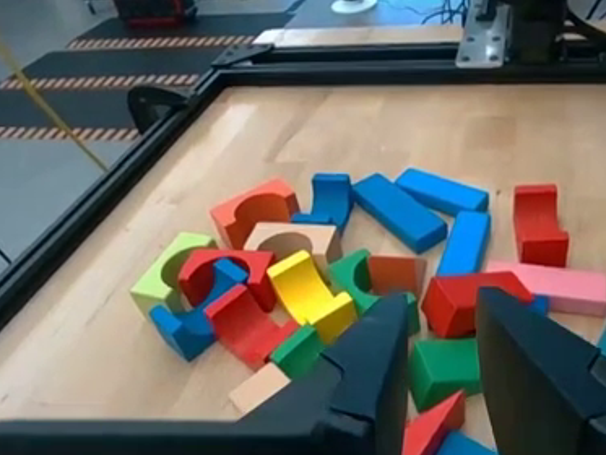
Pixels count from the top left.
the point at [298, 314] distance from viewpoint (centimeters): 34.3
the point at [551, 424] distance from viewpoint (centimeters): 6.2
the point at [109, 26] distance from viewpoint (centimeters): 406.0
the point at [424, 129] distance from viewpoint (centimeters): 50.7
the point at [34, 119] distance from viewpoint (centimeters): 295.5
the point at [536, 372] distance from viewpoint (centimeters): 6.6
